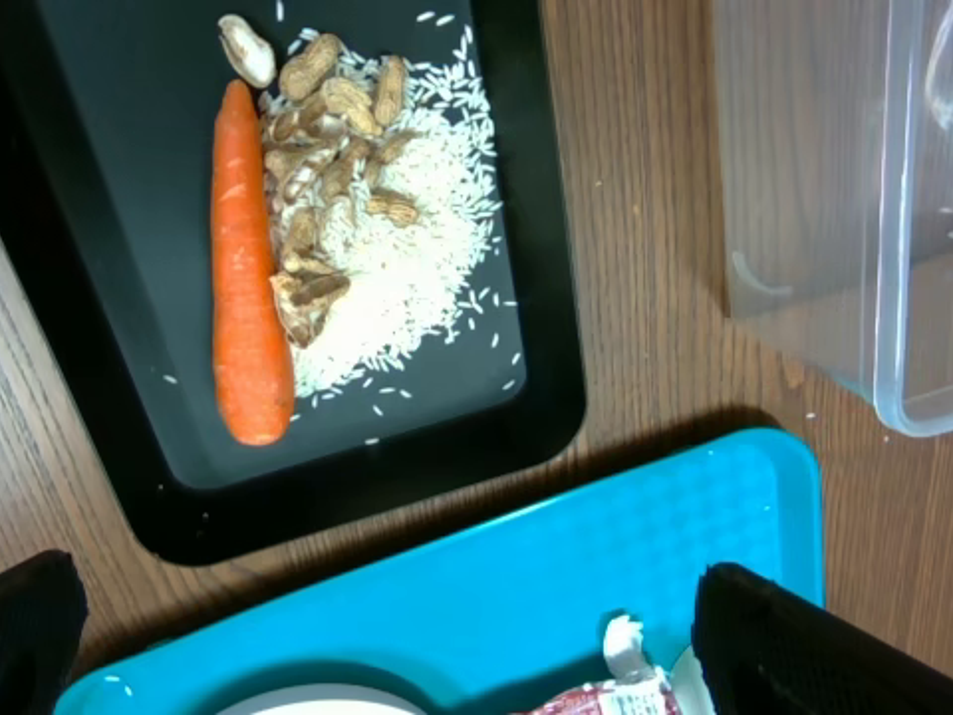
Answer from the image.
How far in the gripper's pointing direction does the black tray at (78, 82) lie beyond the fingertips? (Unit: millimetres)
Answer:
About 173 mm.
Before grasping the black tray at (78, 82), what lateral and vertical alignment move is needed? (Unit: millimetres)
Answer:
Move 110 mm to the left and 61 mm up to align with the black tray at (78, 82).
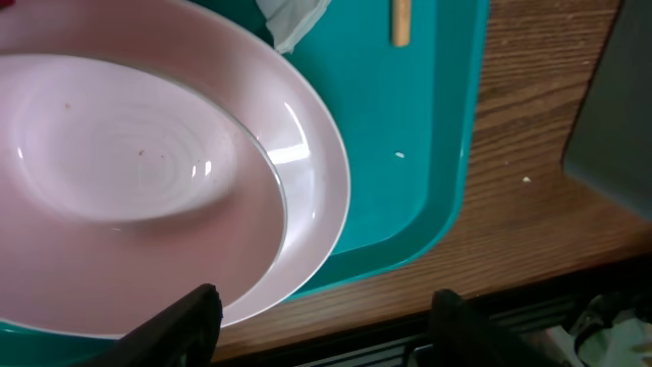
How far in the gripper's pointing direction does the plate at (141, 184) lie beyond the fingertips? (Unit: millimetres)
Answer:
About 64 mm.
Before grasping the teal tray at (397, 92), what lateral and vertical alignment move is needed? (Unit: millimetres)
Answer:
Move 35 mm to the right and 42 mm up to align with the teal tray at (397, 92).
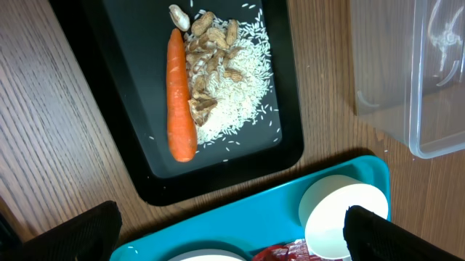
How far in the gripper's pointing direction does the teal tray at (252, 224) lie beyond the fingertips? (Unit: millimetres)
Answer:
About 176 mm.
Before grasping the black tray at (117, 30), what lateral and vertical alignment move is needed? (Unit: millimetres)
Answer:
Move 111 mm to the left and 61 mm up to align with the black tray at (117, 30).
